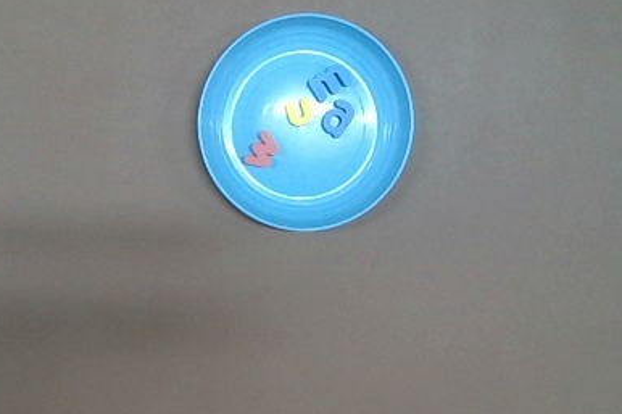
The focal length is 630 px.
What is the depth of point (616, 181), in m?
0.597
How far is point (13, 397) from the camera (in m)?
0.627
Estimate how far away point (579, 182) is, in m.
0.597
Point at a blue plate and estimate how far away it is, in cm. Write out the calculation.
Location: (305, 105)
Edge pixels: (199, 122), (413, 122)
Apparent size = 413 - 199 = 214 px
True size: about 19.7 cm
Distance from the camera = focal length * true size / apparent size = 630 * 19.7 / 214 = 58.0 cm
